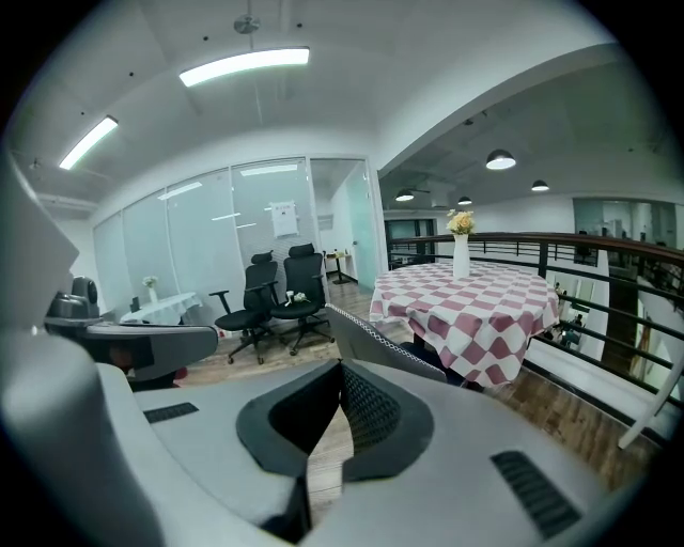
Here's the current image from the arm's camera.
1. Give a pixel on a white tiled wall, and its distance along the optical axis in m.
White tiled wall not visible.
2. The chair near (388, 349): less than 0.65m from camera? Reply YES or NO.
YES.
